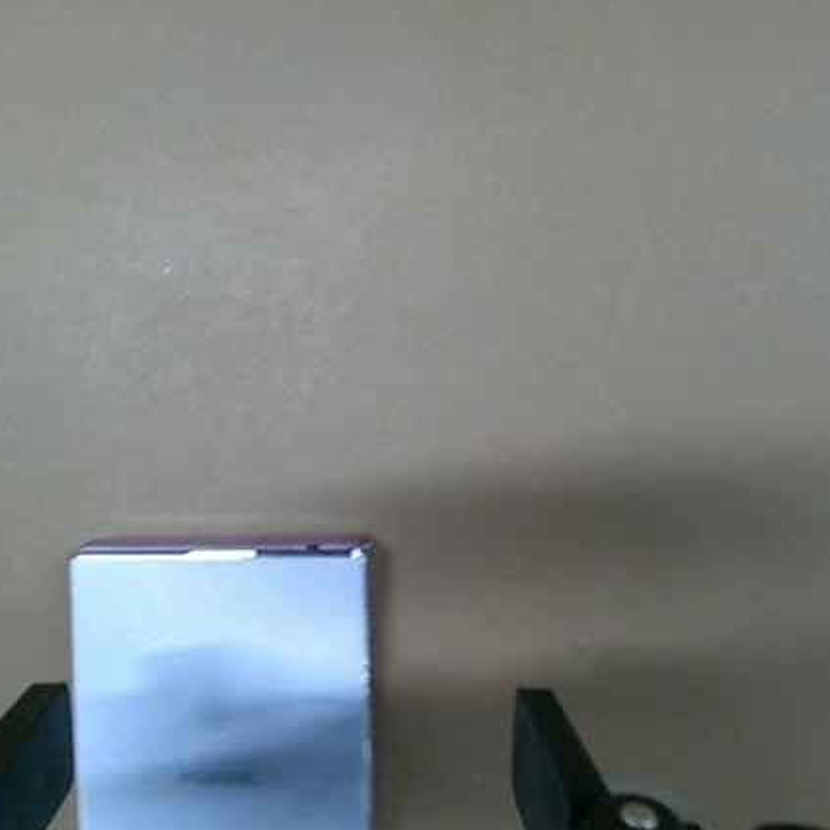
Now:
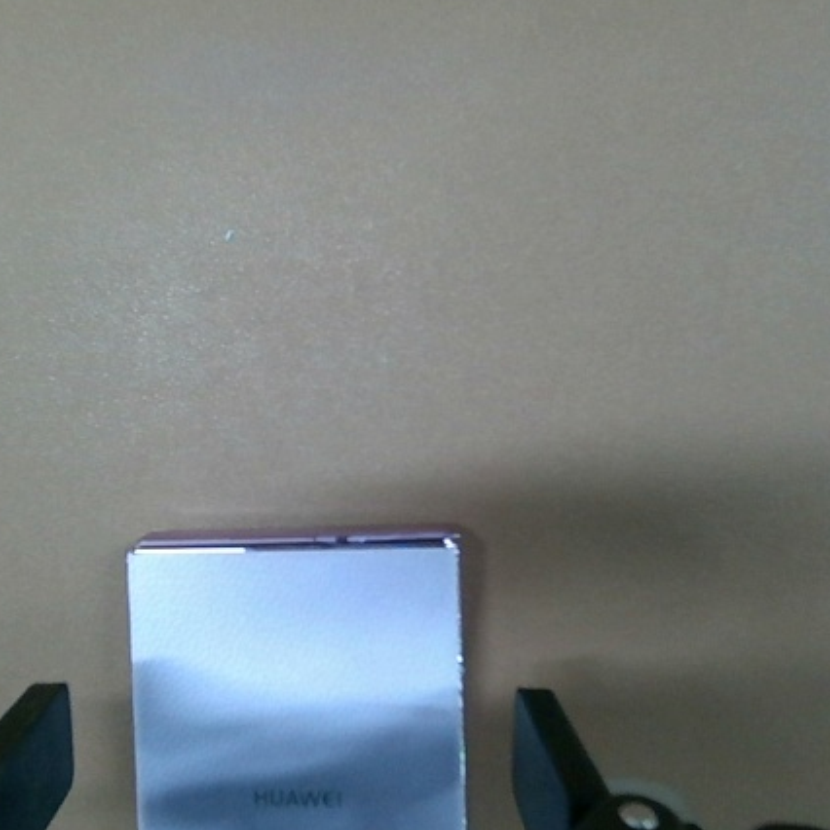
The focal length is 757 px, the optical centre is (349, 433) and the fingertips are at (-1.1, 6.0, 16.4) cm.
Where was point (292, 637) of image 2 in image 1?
[216, 635]
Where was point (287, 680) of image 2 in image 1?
[211, 673]
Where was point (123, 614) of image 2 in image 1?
[67, 612]
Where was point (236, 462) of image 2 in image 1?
[173, 476]
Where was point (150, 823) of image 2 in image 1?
[89, 800]
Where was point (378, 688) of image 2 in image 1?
[292, 681]
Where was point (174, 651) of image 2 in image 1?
[111, 646]
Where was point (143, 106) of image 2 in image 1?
[91, 150]
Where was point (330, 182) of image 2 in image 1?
[259, 224]
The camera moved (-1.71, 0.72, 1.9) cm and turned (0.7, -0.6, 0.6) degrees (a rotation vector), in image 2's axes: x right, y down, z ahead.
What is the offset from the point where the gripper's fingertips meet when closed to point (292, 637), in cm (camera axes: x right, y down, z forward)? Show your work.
Match in image 1: (216, 635)
Lens distortion: small
Without the rotation = (216, 635) rotated by (-0.7, 0.6, -0.6) degrees = (226, 646)
Disparity in x = 226 − 292 = -66 px
Pixels from centre = 226 − 349 = -123 px
Depth = (focal length × move right − pixels from centre × move ahead) ÷ disparity = (757 × (-1.71) − (-123) × 1.9) ÷ (-66) = (-1294.47 − (-233.7)) ÷ (-66) = -1060.77 ÷ (-66) = 16.1 cm
Right of the camera = (x − centre x) × depth ÷ focal length = (292 − 349) × 16.1 ÷ 757 = -1.2 cm
Down from the camera = (y − centre y) × depth ÷ focal length = (637 − 433) × 16.1 ÷ 757 = 4.3 cm
Offset = (right, down, depth) − fingertips = (-1.2, 4.3, 16.1) − (-1.1, 6.0, 16.4) = (-0.1, -1.7, -0.3) cm
Between the fingers? maybe
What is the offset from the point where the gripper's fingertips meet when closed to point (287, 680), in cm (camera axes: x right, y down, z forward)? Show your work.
Match in image 1: (211, 673)
Lens distortion: small
Without the rotation = (211, 673) rotated by (-0.7, 0.6, -0.6) degrees = (221, 684)
Disparity in x = 221 − 287 = -66 px
Pixels from centre = 221 − 349 = -128 px
Depth = (focal length × move right − pixels from centre × move ahead) ÷ disparity = (757 × (-1.71) − (-128) × 1.9) ÷ (-66) = (-1294.47 − (-243.2)) ÷ (-66) = -1051.27 ÷ (-66) = 15.9 cm
Right of the camera = (x − centre x) × depth ÷ focal length = (287 − 349) × 15.9 ÷ 757 = -1.3 cm
Down from the camera = (y − centre y) × depth ÷ focal length = (680 − 433) × 15.9 ÷ 757 = 5.2 cm
Offset = (right, down, depth) − fingertips = (-1.3, 5.2, 15.9) − (-1.1, 6.0, 16.4) = (-0.2, -0.8, -0.5) cm
Between the fingers? yes
